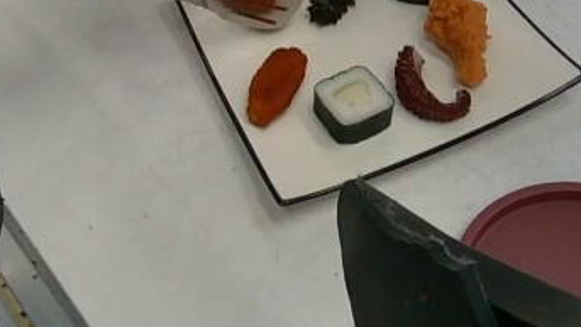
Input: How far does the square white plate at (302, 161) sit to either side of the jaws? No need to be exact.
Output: 7 centimeters right.
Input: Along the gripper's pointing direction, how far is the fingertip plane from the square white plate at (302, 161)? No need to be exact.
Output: 17 centimeters.
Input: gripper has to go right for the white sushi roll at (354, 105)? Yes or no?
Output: Yes.
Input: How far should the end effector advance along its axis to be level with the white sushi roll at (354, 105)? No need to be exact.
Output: 19 centimeters.
